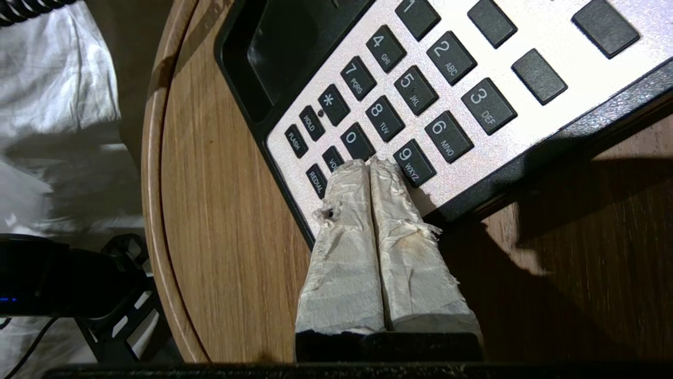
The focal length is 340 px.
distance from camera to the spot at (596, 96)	88mm.
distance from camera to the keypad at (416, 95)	121mm.
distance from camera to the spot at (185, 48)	259mm.
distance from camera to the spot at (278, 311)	213mm.
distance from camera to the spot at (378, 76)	131mm.
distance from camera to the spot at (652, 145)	117mm.
